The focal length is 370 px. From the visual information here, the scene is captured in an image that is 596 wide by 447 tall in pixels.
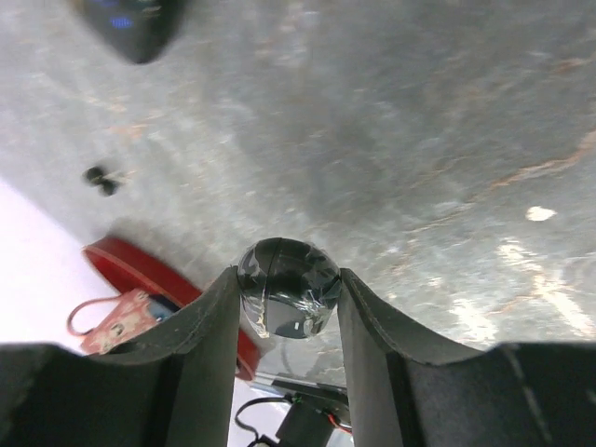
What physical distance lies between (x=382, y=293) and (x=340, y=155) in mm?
95

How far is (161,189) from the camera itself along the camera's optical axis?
10.49 inches

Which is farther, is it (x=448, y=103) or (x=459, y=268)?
(x=459, y=268)

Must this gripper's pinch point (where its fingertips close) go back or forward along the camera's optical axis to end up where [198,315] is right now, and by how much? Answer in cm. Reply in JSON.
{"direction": "back", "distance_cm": 5.5}

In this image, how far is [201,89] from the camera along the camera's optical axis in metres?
0.163

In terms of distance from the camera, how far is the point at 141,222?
353mm

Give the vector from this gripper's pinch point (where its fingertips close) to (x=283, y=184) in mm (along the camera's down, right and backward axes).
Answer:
(-40, -4, -32)

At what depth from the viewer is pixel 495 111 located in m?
0.101

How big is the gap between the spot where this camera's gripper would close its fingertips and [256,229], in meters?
0.087

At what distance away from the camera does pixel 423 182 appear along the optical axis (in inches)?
5.26

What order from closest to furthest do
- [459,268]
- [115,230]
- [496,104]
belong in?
1. [496,104]
2. [459,268]
3. [115,230]

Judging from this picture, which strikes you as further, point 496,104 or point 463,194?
point 463,194

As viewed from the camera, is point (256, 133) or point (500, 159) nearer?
point (500, 159)

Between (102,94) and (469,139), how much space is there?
202mm

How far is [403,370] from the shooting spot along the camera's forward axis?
0.053m

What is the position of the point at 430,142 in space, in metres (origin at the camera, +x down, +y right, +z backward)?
(-0.027, 0.044, -0.120)

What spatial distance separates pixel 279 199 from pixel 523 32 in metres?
0.129

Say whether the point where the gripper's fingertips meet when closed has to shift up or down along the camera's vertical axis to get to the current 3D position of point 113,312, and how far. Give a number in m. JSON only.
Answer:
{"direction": "down", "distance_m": 0.115}

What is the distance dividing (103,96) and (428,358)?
0.746 feet

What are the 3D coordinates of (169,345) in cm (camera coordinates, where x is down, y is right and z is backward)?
(2.5, -2.6, -7.4)

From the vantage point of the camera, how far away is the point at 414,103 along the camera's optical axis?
0.113 meters

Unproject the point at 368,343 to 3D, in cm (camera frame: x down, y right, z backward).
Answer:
(2.6, 1.6, -7.9)

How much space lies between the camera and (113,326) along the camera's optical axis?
1.756 feet

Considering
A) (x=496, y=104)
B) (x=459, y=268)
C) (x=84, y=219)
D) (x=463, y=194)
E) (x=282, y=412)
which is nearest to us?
(x=496, y=104)

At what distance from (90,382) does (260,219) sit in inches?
7.16

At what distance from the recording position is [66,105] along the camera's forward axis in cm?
25.2

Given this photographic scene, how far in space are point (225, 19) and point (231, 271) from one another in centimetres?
9.1
